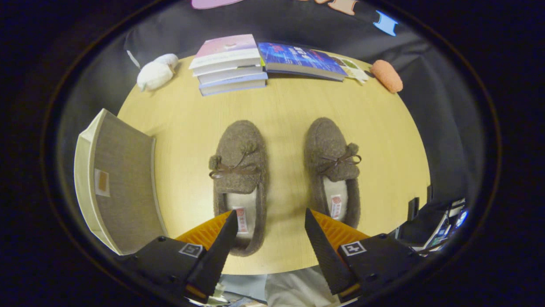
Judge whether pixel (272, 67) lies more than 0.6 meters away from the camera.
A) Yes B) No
B
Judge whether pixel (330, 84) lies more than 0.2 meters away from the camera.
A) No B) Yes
B
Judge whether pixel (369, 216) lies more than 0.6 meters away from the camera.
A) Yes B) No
B
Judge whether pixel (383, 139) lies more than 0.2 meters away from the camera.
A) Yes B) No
A
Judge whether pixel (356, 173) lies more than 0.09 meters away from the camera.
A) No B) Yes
B
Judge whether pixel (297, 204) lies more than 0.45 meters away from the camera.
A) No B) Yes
A
